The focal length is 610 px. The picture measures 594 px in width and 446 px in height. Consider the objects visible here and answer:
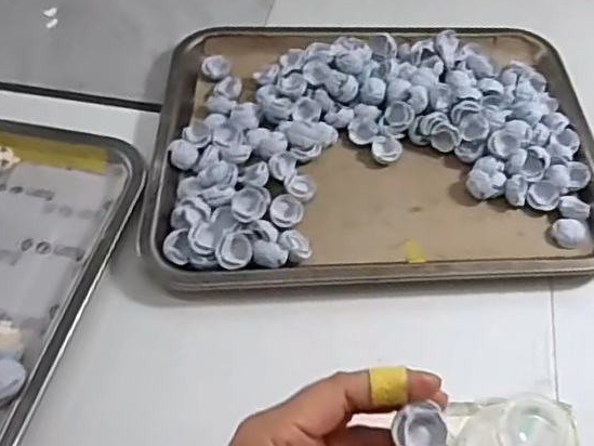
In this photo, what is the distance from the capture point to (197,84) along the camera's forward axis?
54.0 centimetres

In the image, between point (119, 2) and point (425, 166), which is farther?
point (119, 2)

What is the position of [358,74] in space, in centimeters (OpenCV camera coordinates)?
(5.3, -12.8, 51.0)

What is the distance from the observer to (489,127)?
18.39 inches

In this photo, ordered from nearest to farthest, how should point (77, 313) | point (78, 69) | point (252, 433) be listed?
point (252, 433), point (77, 313), point (78, 69)

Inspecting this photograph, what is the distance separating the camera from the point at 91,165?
1.645 ft

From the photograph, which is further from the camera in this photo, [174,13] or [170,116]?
[174,13]

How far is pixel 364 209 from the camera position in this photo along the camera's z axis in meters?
0.46

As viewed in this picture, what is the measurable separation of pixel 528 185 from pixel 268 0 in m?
0.33

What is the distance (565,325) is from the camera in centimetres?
41.4

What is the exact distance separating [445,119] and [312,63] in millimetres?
126

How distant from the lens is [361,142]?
0.49 meters

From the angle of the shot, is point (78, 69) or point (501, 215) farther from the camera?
point (78, 69)

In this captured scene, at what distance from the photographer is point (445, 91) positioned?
1.573ft

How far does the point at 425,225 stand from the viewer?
17.77 inches

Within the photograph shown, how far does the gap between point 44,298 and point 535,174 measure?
0.37 meters

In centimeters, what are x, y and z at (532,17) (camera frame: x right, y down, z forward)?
(24.0, -20.9, 57.6)

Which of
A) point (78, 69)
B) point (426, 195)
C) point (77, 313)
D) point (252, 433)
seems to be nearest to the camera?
point (252, 433)

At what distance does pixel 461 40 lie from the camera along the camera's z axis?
21.48 inches

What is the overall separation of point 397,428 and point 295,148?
0.26 meters

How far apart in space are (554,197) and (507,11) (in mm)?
238

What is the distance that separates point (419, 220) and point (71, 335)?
247 millimetres

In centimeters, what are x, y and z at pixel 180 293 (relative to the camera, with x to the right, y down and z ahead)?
(-7.9, 4.8, 44.0)
